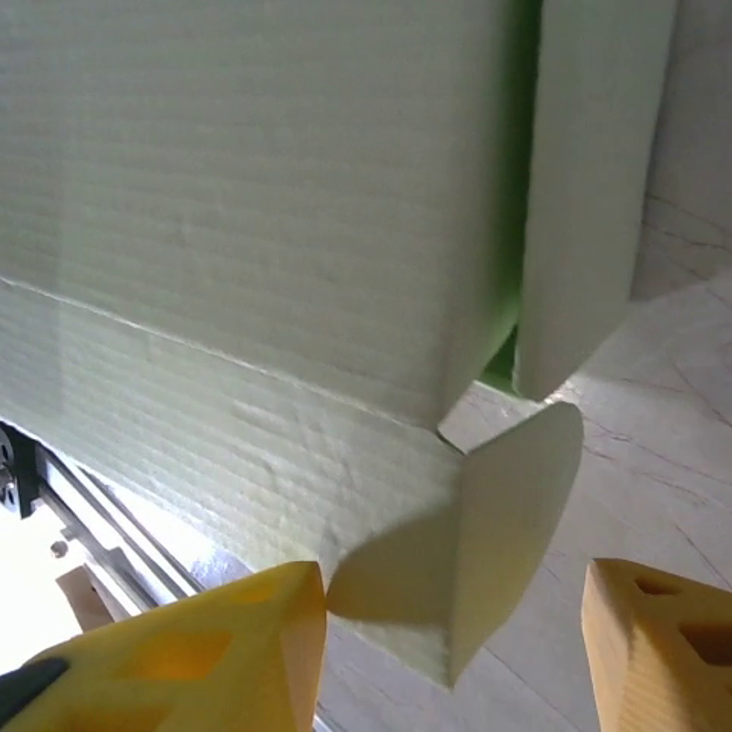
What is the depth gap between the gripper fingertips and the paper box at (264, 224), along the approach direction only? approximately 1.1 centimetres
in the cam frame, jaws up or down toward the paper box at (264, 224) up
If I wanted my jaws lined up with the paper box at (264, 224), how far would I slide sideways? left: 2.5 centimetres
